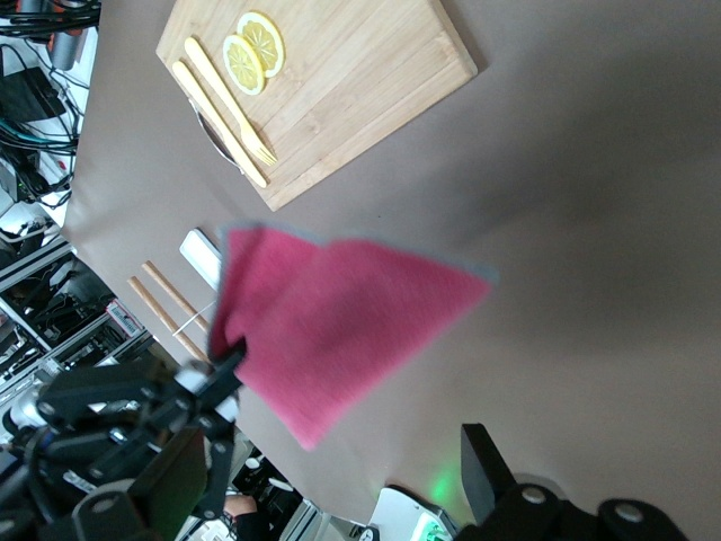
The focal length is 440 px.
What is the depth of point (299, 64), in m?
0.408
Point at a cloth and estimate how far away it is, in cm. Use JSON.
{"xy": [331, 316], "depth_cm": 27.5}
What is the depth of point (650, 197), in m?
0.322
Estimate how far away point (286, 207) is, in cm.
57.5
